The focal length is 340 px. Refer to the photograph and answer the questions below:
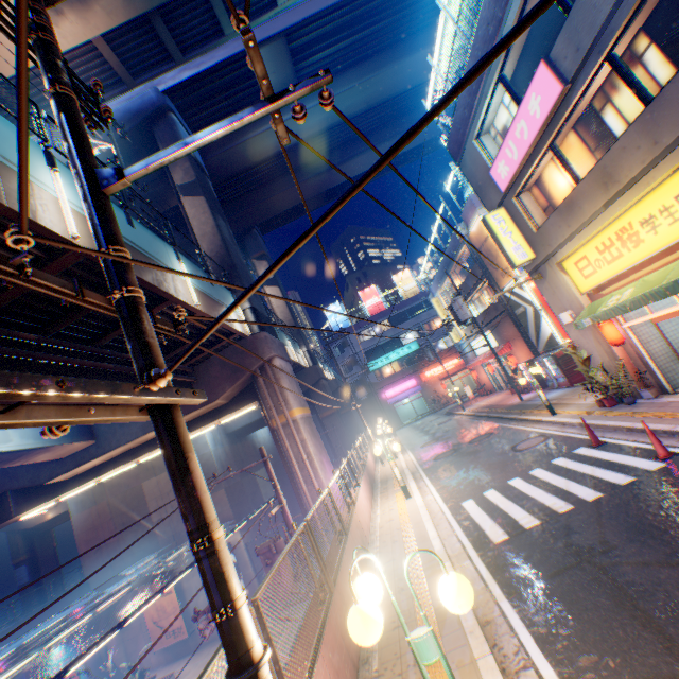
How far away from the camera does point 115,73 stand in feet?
59.2

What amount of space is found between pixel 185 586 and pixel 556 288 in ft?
98.8

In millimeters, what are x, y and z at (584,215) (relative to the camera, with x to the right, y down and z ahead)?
(7372, -3726, 10234)

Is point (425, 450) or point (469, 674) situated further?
point (425, 450)

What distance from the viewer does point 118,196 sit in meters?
10.4

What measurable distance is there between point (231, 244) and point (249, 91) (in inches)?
463

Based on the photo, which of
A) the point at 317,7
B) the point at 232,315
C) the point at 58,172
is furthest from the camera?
the point at 317,7

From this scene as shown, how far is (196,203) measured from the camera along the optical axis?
1933 cm

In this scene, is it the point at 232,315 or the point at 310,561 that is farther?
the point at 232,315

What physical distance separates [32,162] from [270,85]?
7459mm

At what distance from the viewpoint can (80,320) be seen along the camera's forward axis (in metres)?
10.3

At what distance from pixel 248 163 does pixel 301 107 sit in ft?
87.7

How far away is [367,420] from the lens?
49.3m

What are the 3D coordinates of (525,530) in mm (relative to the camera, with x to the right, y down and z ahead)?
(4002, 4116, 7297)

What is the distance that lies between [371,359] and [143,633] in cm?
3621

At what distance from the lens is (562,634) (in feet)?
14.7

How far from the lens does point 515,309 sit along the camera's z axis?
71.5ft

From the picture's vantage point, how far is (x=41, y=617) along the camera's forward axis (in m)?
21.6

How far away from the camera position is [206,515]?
2.28 meters

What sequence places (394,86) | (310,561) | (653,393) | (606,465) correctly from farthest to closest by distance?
(394,86)
(653,393)
(606,465)
(310,561)

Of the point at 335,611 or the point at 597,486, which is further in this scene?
the point at 597,486

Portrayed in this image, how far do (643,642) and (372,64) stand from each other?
101 ft

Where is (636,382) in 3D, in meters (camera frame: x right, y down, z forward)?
(9.94, 1.44, 11.38)
